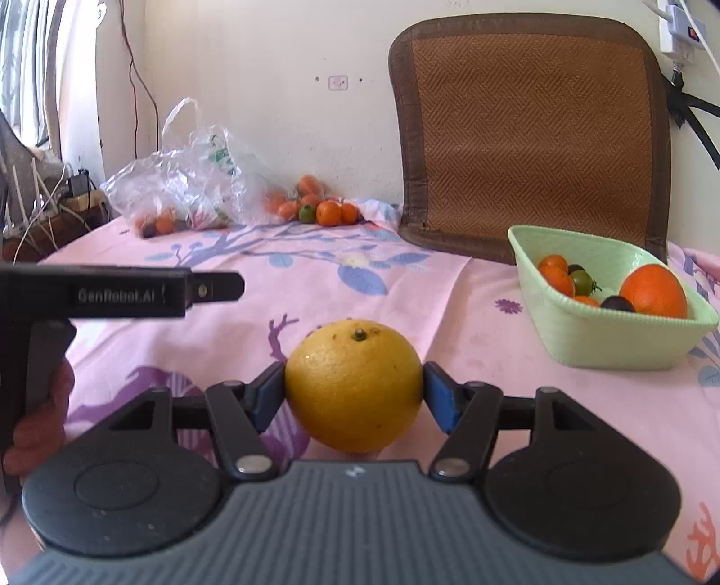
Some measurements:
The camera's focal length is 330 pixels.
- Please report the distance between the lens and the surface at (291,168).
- roughly 22.1 in
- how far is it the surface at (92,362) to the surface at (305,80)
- roughly 19.6 in
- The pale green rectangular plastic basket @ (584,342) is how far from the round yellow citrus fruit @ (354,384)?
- roughly 6.2 in
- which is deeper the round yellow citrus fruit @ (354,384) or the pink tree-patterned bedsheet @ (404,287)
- the pink tree-patterned bedsheet
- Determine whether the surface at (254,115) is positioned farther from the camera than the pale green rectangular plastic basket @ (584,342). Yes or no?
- yes
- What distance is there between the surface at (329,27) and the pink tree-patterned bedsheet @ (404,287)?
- roughly 17.0 in
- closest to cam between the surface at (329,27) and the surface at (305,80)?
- the surface at (329,27)
